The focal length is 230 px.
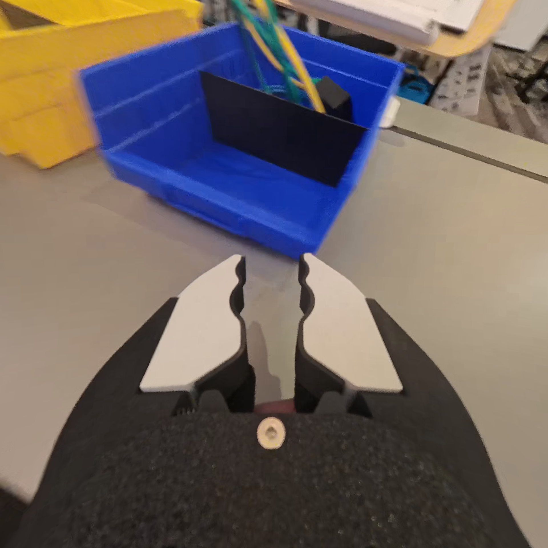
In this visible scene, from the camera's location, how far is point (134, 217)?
230mm

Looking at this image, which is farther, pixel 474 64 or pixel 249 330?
pixel 474 64

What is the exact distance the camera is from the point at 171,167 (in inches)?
10.65

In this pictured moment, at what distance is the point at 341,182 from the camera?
174 millimetres

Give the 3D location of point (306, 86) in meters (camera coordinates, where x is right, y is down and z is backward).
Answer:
(0.031, -0.180, -0.221)

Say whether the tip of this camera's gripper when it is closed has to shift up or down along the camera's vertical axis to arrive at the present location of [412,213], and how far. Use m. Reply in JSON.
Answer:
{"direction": "up", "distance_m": 0.068}

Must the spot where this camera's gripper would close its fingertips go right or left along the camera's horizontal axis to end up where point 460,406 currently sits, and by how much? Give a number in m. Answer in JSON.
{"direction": "right", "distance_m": 0.048}

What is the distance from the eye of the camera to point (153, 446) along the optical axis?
0.047 m

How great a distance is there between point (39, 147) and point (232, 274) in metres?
0.273

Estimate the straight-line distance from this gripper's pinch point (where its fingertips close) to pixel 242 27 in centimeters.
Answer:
32.6

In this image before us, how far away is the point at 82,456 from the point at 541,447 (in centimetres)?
27.8

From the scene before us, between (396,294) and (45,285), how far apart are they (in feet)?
0.998

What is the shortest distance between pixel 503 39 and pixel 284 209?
7.100 metres

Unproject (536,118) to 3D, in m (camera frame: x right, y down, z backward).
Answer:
(2.938, -1.746, -2.573)

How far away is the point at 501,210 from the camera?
326 millimetres

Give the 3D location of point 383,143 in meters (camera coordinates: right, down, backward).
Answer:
(0.183, -0.219, -0.386)

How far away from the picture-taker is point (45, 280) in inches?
7.26

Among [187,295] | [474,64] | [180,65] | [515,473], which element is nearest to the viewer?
[187,295]

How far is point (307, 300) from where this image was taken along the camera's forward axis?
97mm

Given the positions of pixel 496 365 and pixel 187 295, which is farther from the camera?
pixel 496 365

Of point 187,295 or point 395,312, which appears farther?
point 395,312

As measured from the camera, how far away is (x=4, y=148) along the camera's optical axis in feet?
0.708

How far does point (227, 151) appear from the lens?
30.9 cm

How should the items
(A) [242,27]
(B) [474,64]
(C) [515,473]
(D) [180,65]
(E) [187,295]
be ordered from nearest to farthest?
(E) [187,295] < (C) [515,473] < (D) [180,65] < (A) [242,27] < (B) [474,64]

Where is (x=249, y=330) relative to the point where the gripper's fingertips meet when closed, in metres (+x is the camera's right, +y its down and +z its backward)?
(-0.019, 0.055, -0.042)

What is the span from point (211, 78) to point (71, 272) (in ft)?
0.804

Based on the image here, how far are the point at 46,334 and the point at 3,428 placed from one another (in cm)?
5.6
